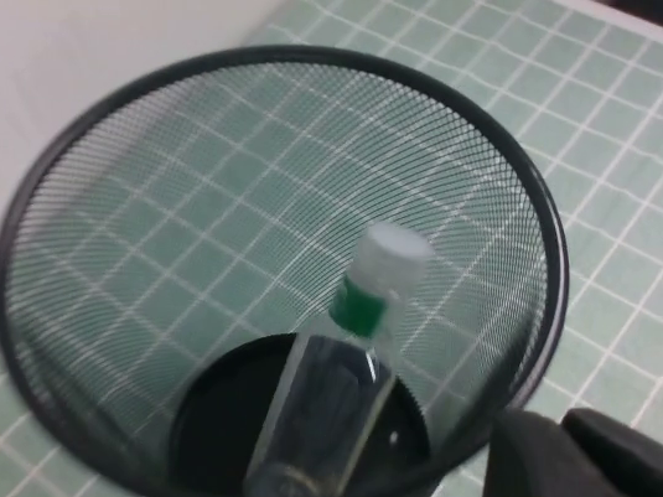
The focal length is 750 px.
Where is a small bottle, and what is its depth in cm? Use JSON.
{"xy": [336, 383], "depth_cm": 41.4}
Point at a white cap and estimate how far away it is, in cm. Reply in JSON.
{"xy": [392, 257], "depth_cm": 38.2}
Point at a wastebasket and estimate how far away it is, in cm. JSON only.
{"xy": [190, 219], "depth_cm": 66.7}
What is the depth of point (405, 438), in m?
0.54
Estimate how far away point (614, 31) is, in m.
0.72
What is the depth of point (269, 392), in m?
0.56
